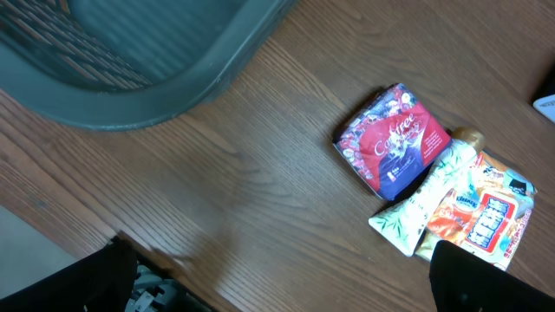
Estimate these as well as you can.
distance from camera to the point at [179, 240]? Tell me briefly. I'd estimate 16.3 in.
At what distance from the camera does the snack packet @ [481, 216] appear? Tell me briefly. It's about 16.8 in away.
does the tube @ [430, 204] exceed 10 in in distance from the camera Yes.
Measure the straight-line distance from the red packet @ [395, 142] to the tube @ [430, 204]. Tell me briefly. I'd say 4.3 in.
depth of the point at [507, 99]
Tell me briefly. Somewhere near 18.4 in.
